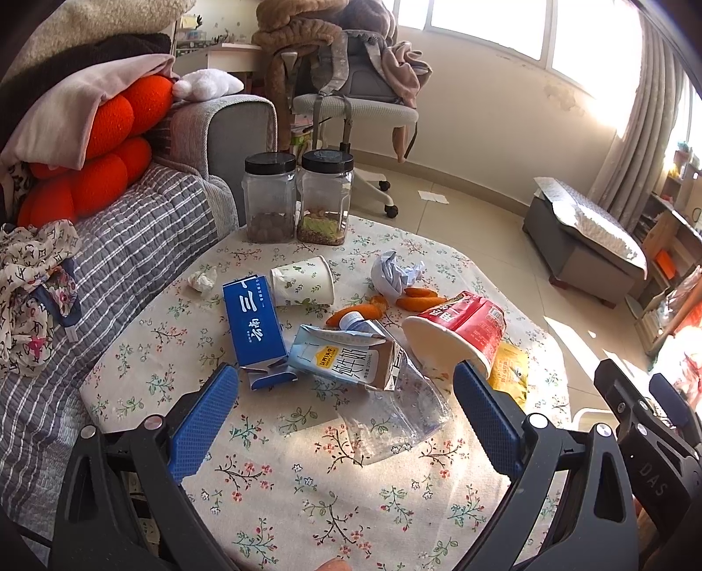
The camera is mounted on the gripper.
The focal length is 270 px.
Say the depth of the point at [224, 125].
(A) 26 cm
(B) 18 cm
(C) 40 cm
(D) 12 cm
(C)
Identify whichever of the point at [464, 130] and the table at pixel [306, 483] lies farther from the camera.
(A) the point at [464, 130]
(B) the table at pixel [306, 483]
(A)
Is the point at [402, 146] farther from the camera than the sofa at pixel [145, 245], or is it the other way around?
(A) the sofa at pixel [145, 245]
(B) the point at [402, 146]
(B)
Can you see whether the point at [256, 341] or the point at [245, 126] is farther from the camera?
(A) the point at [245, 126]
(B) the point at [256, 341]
(A)
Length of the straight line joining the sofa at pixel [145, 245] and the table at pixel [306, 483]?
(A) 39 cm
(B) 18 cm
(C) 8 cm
(A)
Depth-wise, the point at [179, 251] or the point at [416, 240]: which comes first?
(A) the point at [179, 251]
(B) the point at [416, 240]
(A)
